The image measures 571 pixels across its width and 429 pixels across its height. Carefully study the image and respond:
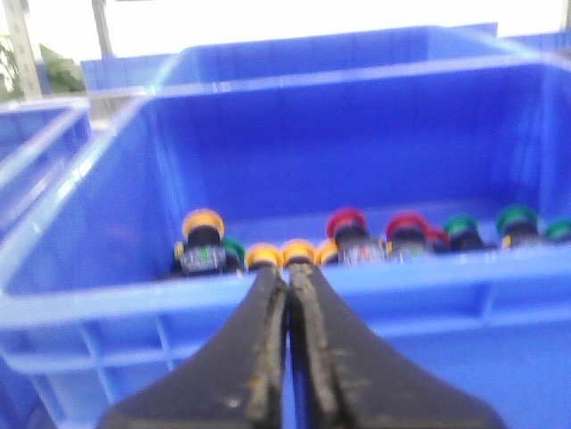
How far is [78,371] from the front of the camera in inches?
7.20

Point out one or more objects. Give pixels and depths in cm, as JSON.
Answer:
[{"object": "supply crate", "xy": [214, 307], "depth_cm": 16.8}, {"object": "yellow button", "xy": [204, 223], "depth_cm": 40.5}, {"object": "red button", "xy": [347, 223], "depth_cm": 39.7}]

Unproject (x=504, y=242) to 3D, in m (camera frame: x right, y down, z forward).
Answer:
(0.202, 0.044, 0.409)

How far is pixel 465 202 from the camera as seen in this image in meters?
0.51

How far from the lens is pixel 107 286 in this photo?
29.2 cm

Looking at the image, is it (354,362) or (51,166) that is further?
(51,166)

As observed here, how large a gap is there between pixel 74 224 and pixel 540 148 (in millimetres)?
444

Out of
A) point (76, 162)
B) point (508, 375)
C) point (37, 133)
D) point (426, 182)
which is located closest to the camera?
point (508, 375)

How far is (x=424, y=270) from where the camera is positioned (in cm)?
17.3

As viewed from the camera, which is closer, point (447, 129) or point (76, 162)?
point (76, 162)

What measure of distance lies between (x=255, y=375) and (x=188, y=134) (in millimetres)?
412

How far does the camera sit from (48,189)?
1.076ft

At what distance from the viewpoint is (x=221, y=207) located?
498 millimetres

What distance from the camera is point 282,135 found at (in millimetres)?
462

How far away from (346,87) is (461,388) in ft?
1.02

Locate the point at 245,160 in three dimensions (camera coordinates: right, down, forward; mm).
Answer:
(-44, -37, 473)

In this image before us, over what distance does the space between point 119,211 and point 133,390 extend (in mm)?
165

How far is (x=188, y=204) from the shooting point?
1.611 ft
